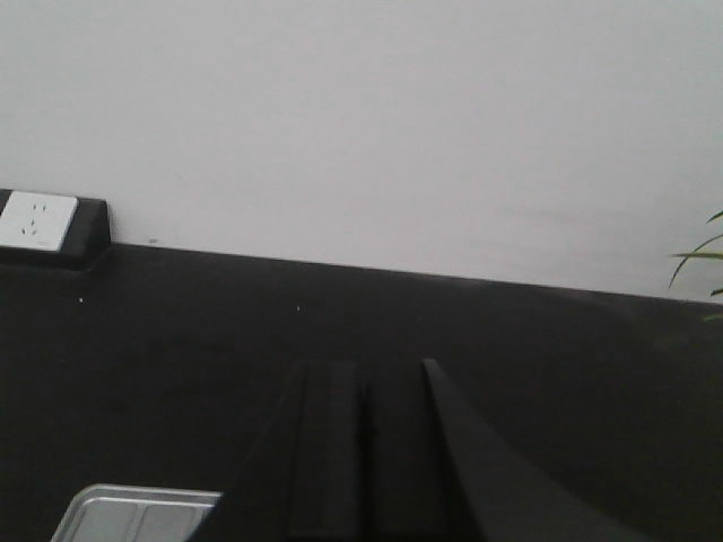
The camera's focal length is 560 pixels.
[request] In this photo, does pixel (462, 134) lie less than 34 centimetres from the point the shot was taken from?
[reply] No
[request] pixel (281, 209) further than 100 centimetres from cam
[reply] No
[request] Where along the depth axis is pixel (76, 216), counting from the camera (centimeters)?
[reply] ~76.6 centimetres
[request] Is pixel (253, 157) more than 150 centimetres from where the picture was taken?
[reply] No
